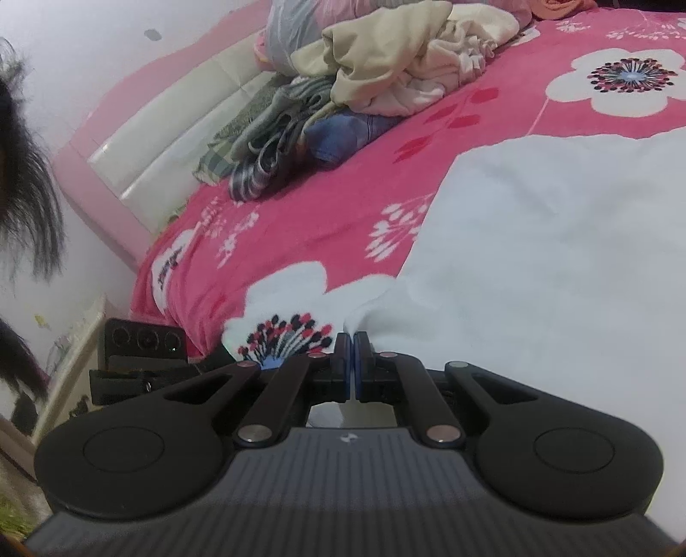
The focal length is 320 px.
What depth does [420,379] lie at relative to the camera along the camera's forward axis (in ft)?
0.264

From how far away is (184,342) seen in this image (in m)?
0.274

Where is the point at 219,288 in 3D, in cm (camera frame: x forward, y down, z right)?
(41.7, 3.1, -17.9)

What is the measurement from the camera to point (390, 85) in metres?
0.478

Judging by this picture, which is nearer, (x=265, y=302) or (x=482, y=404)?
(x=482, y=404)

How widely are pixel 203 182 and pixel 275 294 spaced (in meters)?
0.861

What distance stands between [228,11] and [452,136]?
140.7 cm

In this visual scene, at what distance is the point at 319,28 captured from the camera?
2.326ft

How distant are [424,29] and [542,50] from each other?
22.5cm

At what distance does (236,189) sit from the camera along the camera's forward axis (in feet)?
2.131

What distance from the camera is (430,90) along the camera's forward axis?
47.8 cm

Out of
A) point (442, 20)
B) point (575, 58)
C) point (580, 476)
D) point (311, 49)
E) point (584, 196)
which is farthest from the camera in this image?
point (311, 49)

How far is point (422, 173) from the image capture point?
12.95 inches

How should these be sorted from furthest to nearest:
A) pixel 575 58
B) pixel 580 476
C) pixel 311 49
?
pixel 311 49
pixel 575 58
pixel 580 476

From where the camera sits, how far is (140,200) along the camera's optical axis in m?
0.930

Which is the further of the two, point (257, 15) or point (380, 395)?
point (257, 15)

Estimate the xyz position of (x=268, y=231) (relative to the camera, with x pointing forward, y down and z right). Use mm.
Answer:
(439, -48, -114)

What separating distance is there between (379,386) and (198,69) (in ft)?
4.478

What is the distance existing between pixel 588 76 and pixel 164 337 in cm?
59.4

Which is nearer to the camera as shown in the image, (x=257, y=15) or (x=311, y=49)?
(x=311, y=49)

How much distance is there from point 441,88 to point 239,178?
446 millimetres

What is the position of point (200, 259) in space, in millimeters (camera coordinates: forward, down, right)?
(549, -11, -274)

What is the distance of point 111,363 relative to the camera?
0.205 meters
